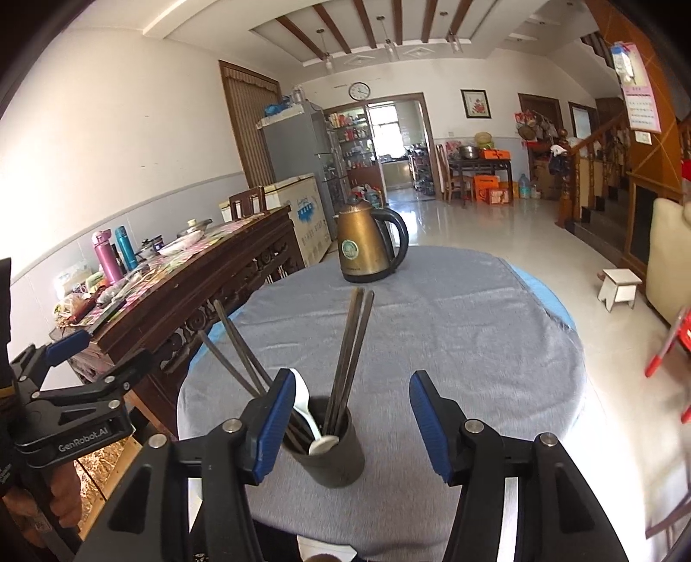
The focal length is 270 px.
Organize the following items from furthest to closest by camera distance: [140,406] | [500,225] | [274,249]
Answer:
1. [500,225]
2. [274,249]
3. [140,406]

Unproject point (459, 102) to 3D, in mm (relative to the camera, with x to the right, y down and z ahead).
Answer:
(1878, -3458, 3258)

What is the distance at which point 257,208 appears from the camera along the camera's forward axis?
1.53 metres

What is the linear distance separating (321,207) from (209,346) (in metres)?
2.77

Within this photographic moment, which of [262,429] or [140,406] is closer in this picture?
[262,429]

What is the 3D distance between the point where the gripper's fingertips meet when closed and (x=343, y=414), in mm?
156

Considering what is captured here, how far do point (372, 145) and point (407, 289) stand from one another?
4442mm

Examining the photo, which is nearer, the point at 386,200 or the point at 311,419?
the point at 311,419

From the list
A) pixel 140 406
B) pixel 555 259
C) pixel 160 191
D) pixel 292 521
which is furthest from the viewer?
pixel 555 259

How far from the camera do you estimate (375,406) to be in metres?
0.37

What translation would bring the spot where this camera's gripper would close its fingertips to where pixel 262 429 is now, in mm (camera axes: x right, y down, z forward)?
(-29, 3, -54)

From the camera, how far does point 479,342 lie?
43.4 centimetres

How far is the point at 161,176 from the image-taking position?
52.92 inches

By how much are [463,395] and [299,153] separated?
123.41 inches

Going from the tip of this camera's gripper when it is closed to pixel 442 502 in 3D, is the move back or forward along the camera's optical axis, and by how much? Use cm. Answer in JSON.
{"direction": "forward", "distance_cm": 9.7}

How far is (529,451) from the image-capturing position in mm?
64

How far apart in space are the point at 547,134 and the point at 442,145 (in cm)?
223.0

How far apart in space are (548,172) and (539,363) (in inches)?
190.96

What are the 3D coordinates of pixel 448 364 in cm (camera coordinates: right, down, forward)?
(16.3, 9.7, 41.0)

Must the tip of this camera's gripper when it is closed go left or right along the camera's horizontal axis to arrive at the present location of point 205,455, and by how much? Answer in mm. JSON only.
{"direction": "left", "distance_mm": 43}

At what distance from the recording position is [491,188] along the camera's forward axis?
347.4 centimetres

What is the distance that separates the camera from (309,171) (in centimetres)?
282.7

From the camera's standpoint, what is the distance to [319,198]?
2.73 metres

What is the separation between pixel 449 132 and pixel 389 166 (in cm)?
132.3

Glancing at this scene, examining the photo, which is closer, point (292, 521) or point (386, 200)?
point (292, 521)

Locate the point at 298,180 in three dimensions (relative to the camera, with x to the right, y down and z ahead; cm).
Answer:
(-46.0, -110.9, 215.5)

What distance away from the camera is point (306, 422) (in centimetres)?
27.6
